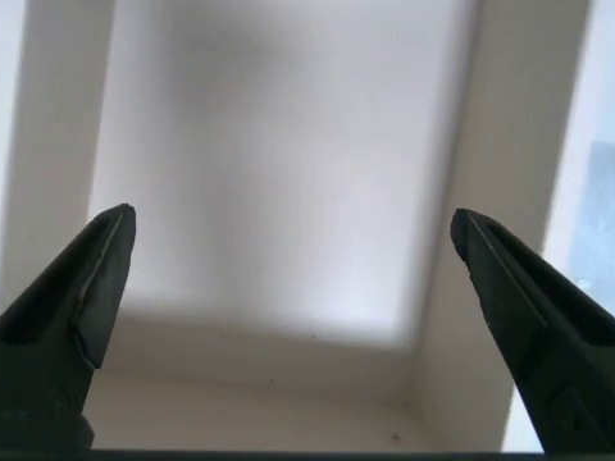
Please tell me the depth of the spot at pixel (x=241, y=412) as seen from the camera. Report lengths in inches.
approx. 14.4 in
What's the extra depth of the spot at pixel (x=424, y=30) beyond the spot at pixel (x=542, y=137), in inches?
approx. 3.4 in
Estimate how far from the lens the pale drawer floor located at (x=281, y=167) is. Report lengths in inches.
approx. 15.2 in
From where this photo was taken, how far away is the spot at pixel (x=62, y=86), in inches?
approx. 10.6 in
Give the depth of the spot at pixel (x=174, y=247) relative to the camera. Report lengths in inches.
approx. 15.0 in
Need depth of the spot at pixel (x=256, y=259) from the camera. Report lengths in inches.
approx. 15.5 in
